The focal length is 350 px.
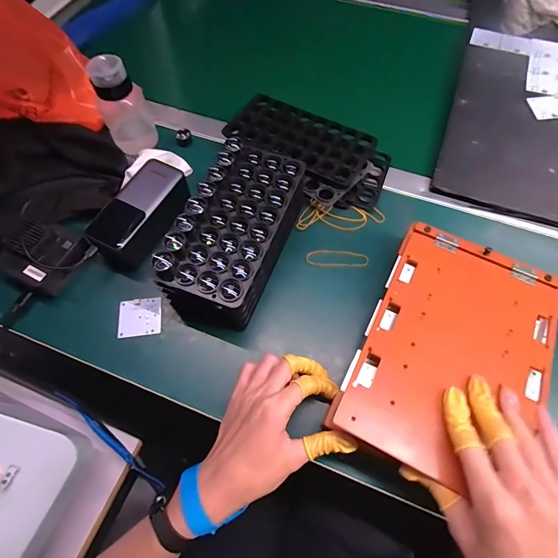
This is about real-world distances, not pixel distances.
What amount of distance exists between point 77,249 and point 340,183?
32.4 centimetres

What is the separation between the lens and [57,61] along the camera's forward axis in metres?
0.441

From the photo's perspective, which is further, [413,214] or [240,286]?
[413,214]

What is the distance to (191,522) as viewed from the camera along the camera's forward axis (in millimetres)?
286

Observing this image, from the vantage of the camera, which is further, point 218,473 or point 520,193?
point 520,193

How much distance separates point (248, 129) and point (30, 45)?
26.2 cm

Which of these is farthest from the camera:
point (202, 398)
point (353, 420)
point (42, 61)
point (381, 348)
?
point (42, 61)

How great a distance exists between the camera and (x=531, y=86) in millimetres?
518

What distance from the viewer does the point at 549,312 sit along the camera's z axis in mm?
349

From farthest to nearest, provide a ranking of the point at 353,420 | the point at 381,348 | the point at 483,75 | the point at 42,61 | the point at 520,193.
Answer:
the point at 483,75 → the point at 520,193 → the point at 42,61 → the point at 381,348 → the point at 353,420

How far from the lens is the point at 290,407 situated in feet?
1.008

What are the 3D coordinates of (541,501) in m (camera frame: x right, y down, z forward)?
(0.172, 0.146, 0.228)

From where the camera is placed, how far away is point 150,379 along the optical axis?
370 millimetres

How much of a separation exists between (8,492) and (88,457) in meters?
0.091

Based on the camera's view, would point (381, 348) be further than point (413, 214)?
No

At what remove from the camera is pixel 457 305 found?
13.84 inches

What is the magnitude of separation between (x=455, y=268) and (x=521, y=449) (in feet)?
0.589

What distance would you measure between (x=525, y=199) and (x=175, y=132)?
0.485 m

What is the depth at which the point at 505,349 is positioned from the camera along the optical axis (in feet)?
1.074

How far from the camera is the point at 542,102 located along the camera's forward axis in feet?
1.658

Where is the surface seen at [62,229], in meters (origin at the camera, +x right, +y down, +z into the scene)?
(-0.257, -0.059, 0.413)

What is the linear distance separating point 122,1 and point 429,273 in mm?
744

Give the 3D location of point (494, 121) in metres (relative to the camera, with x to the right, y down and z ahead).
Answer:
(0.307, -0.224, 0.495)
